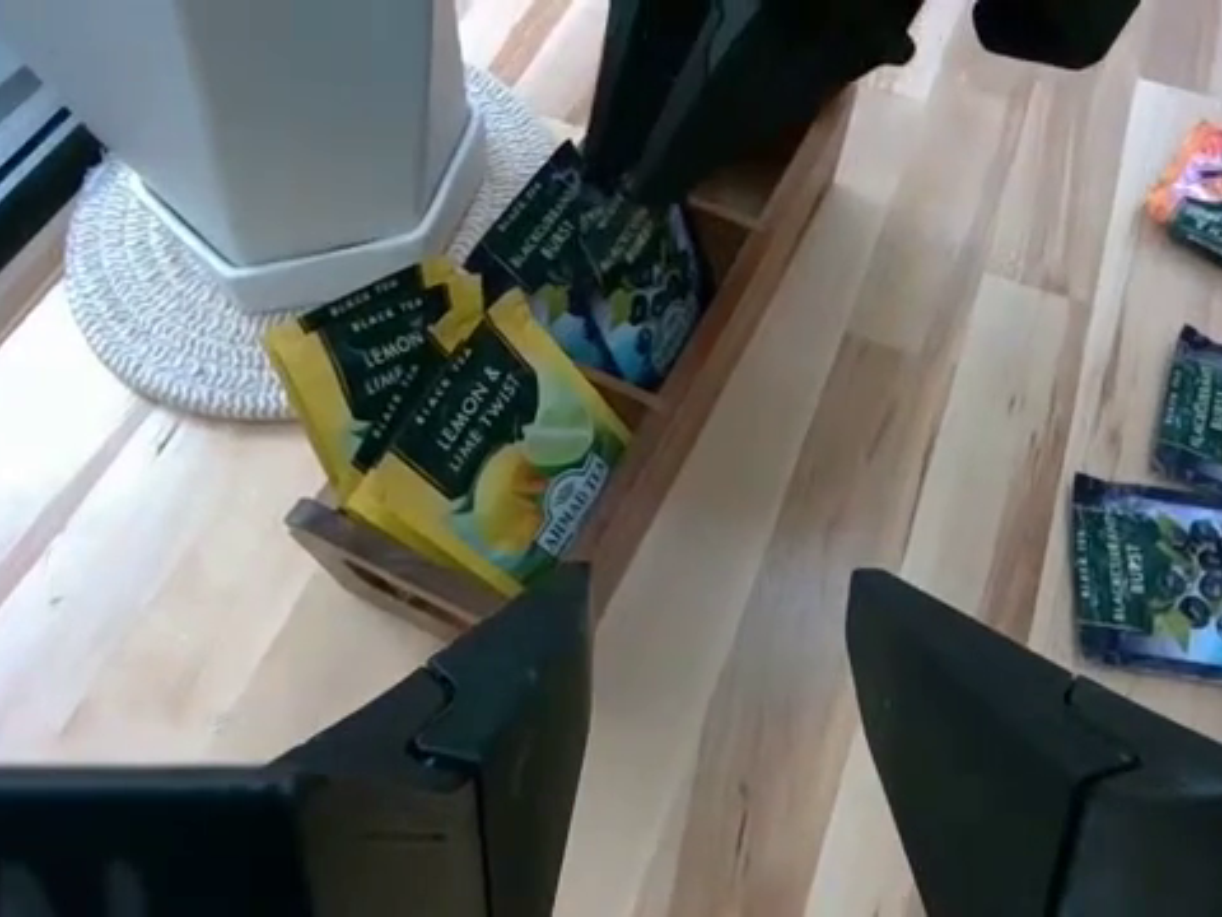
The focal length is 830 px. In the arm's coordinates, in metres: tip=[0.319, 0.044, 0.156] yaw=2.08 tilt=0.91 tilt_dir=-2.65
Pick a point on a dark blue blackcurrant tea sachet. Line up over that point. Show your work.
Dark blue blackcurrant tea sachet: pixel (1192, 582)
Spot straight below the gripper: (689, 809)
Gap right in the image ≈ 0.164 m
Gap up in the image ≈ 0.068 m
Image right, in the arm's axes = (cos(yaw), sin(yaw)) = (cos(2.08), sin(2.08)) = (-0.487, 0.873)
Image up, in the arm's axes = (-sin(yaw), cos(yaw)) = (-0.873, -0.487)
Move = gap right × image right + gap up × image up = 0.164 × (-0.487, 0.873) + 0.068 × (-0.873, -0.487) = (-0.139, 0.110) m
New position = tip + move = (0.319, 0.044) + (-0.139, 0.110) = (0.180, 0.154) m
Length of the move = √((-0.139)² + 0.110²) = 0.177 m
Lined up to begin with (within 0.02 m)? 0.177 ≥ 0.02, so no
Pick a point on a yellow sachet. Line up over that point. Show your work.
Yellow sachet: pixel (490, 475)
Spot straight below the gripper: (689, 809)
Gap right in the image ≈ -0.055 m
Gap up in the image ≈ 0.072 m
Image right, in the arm's axes = (cos(yaw), sin(yaw)) = (cos(2.08), sin(2.08)) = (-0.487, 0.873)
Image up, in the arm's axes = (-sin(yaw), cos(yaw)) = (-0.873, -0.487)
Move = gap right × image right + gap up × image up = -0.055 × (-0.487, 0.873) + 0.072 × (-0.873, -0.487) = (-0.036, -0.083) m
New position = tip + move = (0.319, 0.044) + (-0.036, -0.083) = (0.283, -0.039) m
Length of the move = √((-0.036)² + (-0.083)²) = 0.090 m
Lined up to begin with (within 0.02 m)? 0.090 ≥ 0.02, so no
